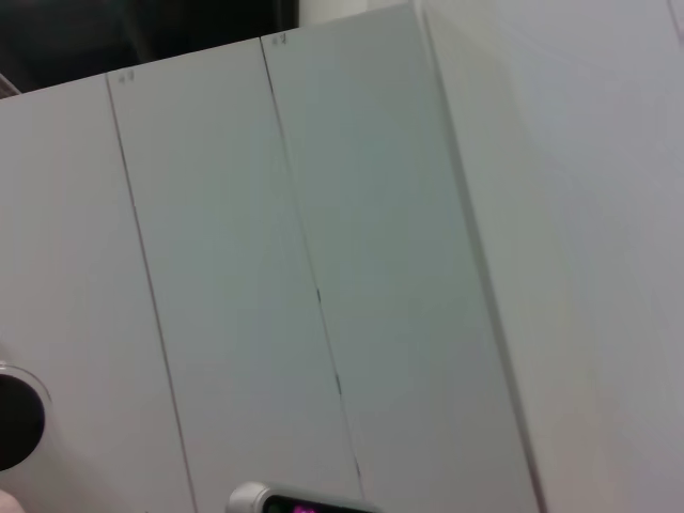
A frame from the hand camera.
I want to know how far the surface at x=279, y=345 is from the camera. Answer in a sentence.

In camera coordinates, the surface at x=279, y=345 has a depth of 155.0 cm.

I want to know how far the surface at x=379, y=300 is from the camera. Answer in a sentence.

In camera coordinates, the surface at x=379, y=300 has a depth of 154.9 cm.

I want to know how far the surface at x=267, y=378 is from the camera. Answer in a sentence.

In camera coordinates, the surface at x=267, y=378 has a depth of 154.2 cm.

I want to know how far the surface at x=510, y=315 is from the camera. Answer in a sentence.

In camera coordinates, the surface at x=510, y=315 has a depth of 136.8 cm.

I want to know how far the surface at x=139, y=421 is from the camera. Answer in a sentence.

In camera coordinates, the surface at x=139, y=421 has a depth of 153.1 cm.

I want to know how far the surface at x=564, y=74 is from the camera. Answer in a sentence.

In camera coordinates, the surface at x=564, y=74 has a depth of 89.1 cm.

